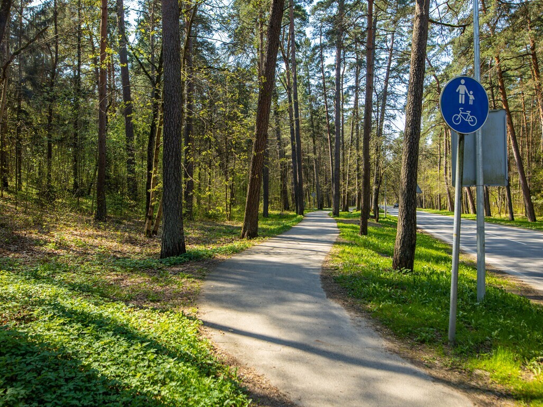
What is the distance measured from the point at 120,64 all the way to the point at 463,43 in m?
16.8

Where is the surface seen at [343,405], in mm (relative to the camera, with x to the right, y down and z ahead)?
(687, 1937, 3099)

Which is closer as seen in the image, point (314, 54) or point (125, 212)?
point (125, 212)

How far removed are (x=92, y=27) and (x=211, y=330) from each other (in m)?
12.5

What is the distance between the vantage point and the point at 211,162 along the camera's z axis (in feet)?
66.7

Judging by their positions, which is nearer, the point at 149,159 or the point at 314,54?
the point at 149,159

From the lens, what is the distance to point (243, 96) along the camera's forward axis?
1618 centimetres

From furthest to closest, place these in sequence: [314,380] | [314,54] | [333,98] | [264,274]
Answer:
[333,98] → [314,54] → [264,274] → [314,380]

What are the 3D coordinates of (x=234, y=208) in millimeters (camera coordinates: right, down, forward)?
(-3093, 422, 26605)

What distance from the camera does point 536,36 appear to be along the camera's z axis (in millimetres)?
19781

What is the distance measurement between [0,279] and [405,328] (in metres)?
7.30

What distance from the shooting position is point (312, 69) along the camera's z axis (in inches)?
1351

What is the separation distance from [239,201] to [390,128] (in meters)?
14.5

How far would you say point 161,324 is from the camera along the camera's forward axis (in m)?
4.55

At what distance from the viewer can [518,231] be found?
20.0 m

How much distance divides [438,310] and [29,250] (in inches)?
418

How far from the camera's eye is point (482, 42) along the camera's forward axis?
1949 cm

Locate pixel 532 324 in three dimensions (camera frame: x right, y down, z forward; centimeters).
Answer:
(401, 187, 506)

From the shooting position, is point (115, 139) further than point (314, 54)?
No

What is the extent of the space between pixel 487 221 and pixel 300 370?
31.5 meters

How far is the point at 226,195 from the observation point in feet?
70.1

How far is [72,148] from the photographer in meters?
18.5

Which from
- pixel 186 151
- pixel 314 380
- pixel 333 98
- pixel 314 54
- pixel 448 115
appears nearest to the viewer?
pixel 314 380
